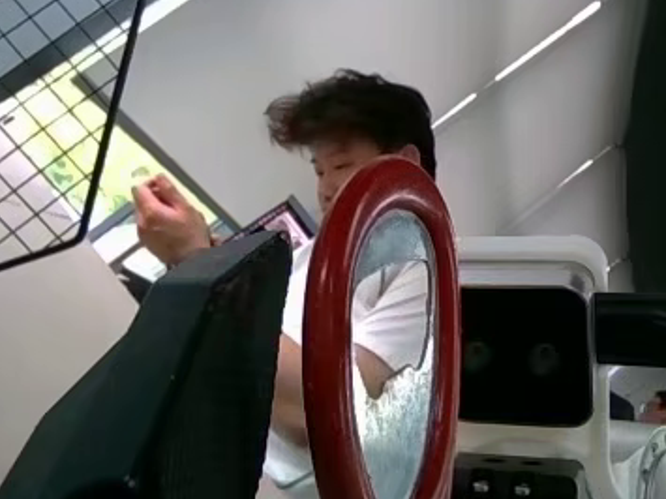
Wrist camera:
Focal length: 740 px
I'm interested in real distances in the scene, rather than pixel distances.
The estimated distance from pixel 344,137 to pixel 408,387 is 88.4 cm.
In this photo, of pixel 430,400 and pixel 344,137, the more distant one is pixel 344,137.
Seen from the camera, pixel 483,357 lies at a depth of 18.5 cm.
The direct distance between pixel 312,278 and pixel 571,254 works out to 11.6 cm.
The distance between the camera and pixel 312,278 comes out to 7.9 cm.
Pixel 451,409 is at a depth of 11.9 cm.
